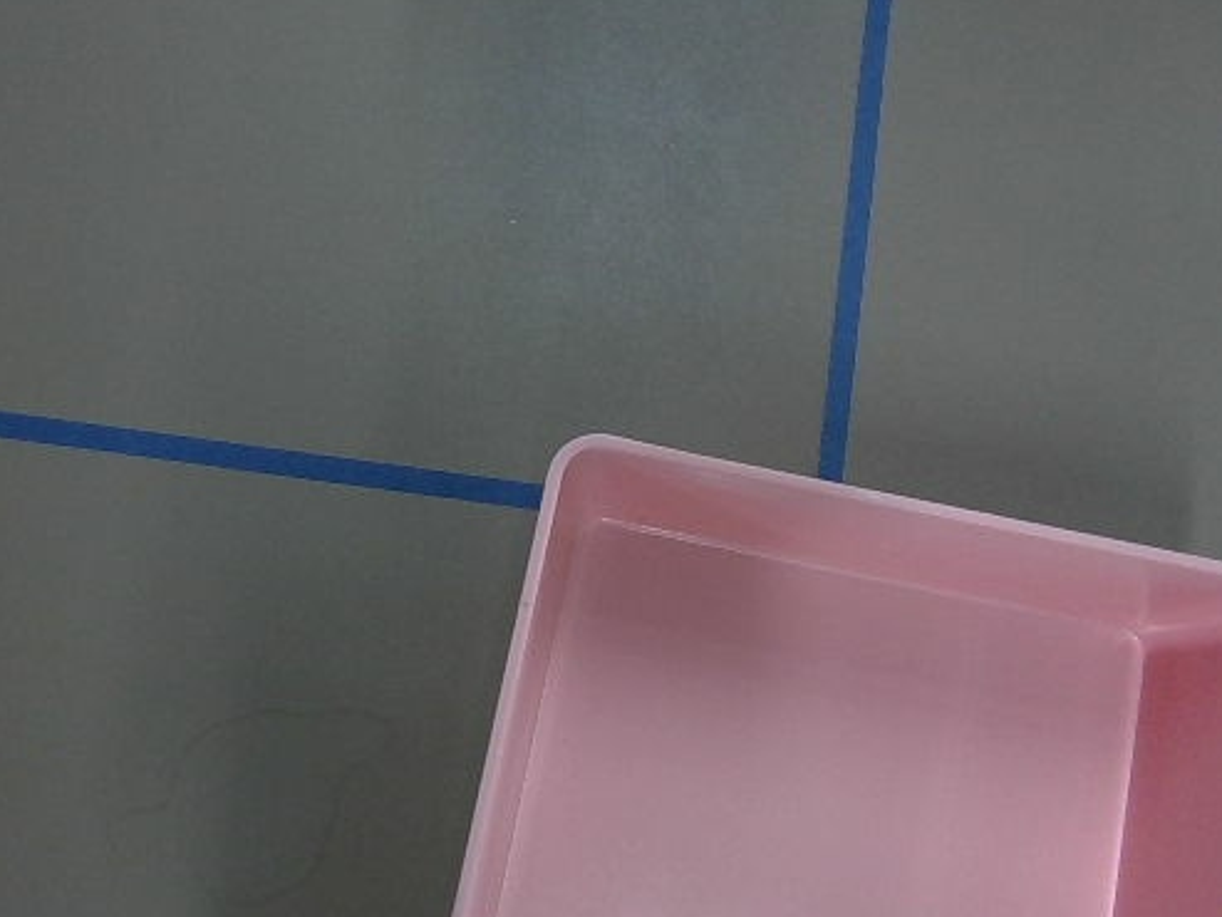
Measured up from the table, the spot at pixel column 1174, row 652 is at 0.8 in.
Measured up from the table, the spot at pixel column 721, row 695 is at 0.0 in.
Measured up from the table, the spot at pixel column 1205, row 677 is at 1.5 in.
